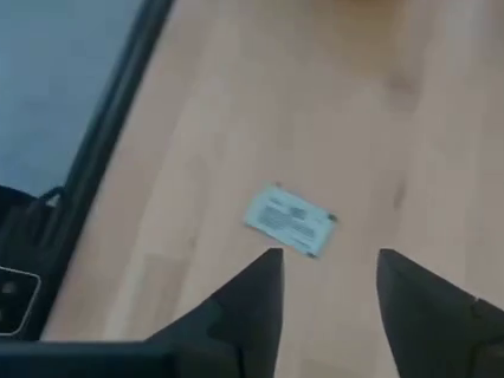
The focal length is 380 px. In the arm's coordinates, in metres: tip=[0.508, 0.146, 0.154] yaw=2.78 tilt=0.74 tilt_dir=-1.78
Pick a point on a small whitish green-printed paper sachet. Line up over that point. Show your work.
Small whitish green-printed paper sachet: pixel (296, 222)
Spot straight below the gripper: (343, 321)
Error right in the picture ≈ -0.030 m
Error up in the picture ≈ 0.069 m
Picture right, in the arm's axes = (cos(yaw), sin(yaw)) = (cos(2.78), sin(2.78)) = (-0.935, 0.354)
Picture up, in the arm's axes = (-sin(yaw), cos(yaw)) = (-0.354, -0.935)
Move = error right * picture right + error up * picture up = -0.030 * (-0.935, 0.354) + 0.069 * (-0.354, -0.935) = (0.004, -0.075) m
New position = tip + move = (0.508, 0.146) + (0.004, -0.075) = (0.512, 0.071) m
Distance to move = sqrt(0.004^2 + (-0.075)^2) = 0.075 m
Lined up before moving (within 0.02 m)? 0.075 >= 0.02, so no
